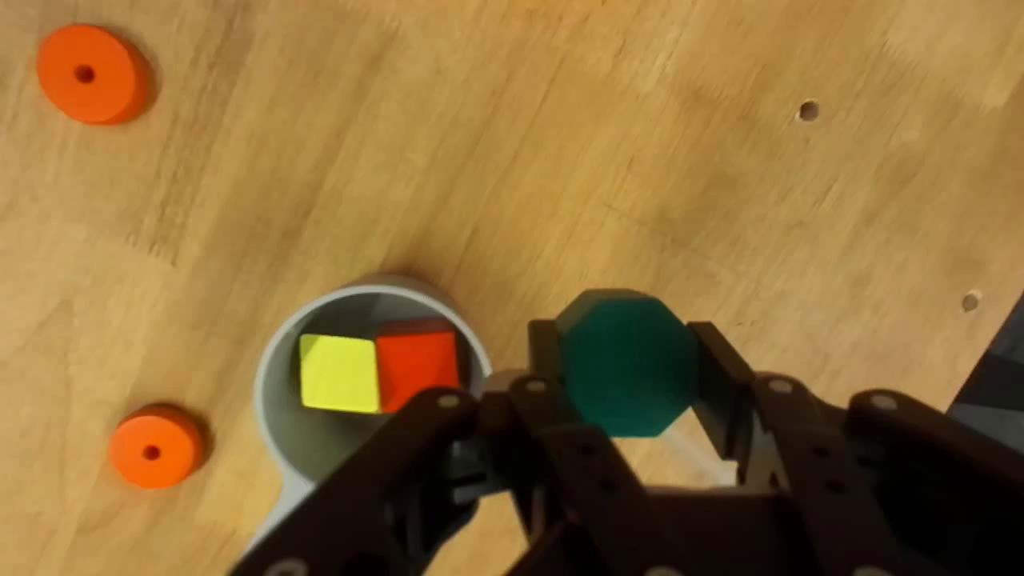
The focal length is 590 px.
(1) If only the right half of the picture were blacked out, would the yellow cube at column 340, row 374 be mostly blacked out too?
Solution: No.
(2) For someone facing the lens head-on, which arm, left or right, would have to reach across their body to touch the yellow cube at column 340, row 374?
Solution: Left.
